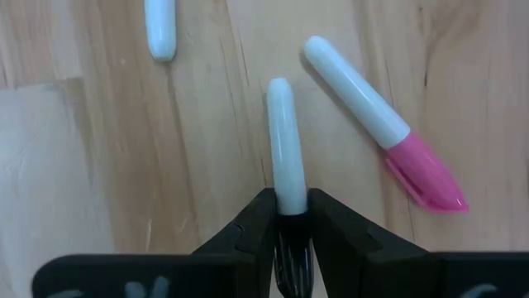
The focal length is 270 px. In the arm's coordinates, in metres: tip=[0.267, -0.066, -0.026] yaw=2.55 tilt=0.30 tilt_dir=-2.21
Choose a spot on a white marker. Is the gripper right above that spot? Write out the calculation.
White marker: pixel (281, 142)
Going straight down, the gripper lands at: (291, 196)
Offset right in the image ≈ -0.006 m
Offset up in the image ≈ 0.023 m
Image right, in the arm's axes = (cos(yaw), sin(yaw)) = (cos(2.55), sin(2.55)) = (-0.830, 0.558)
Image up, in the arm's axes = (-sin(yaw), cos(yaw)) = (-0.558, -0.830)
Move = offset right × image right + offset up × image up = -0.006 × (-0.830, 0.558) + 0.023 × (-0.558, -0.830) = (-0.008, -0.022) m
Goal = tip + move = (0.267, -0.066) + (-0.008, -0.022) = (0.259, -0.088) m
Length of the move = √((-0.008)² + (-0.022)²) = 0.023 m
Lined up (within 0.02 m)? 0.023 ≥ 0.02, so no
